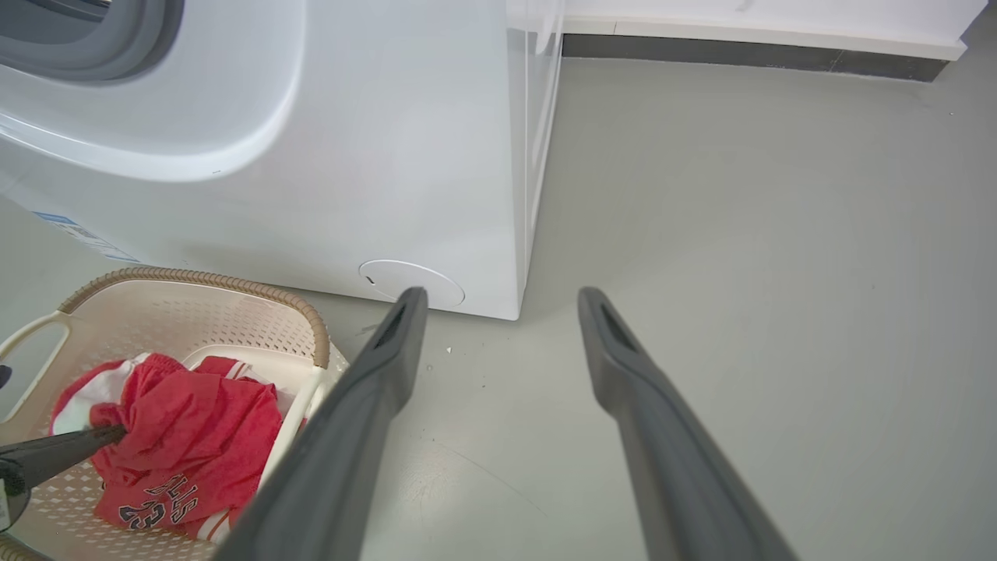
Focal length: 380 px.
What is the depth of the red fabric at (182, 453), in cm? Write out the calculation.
Real span ≈ 14.7 cm
Edges: (177, 529), (189, 371)
Span in pixels = √((189 - 177)² + (529 - 371)²) = 158 px
Distance from the camera = focal length × real span / span in pixels = 380 × 14.7 / 158 = 35.4 cm
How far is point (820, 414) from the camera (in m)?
0.400
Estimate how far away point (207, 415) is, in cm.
36.0
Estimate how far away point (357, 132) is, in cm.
22.8
